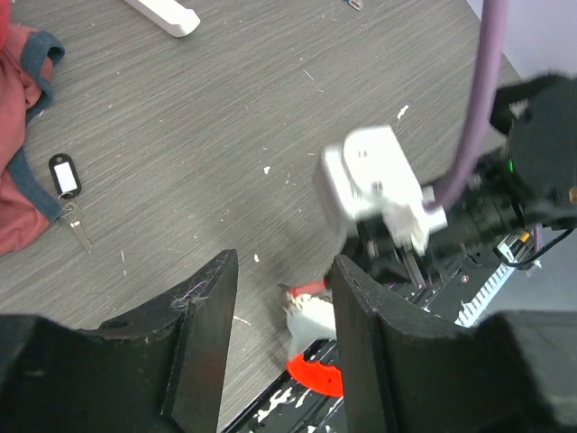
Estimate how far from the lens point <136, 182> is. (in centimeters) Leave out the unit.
37.2
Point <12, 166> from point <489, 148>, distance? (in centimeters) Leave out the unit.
62.7
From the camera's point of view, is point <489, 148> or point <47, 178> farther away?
point <489, 148>
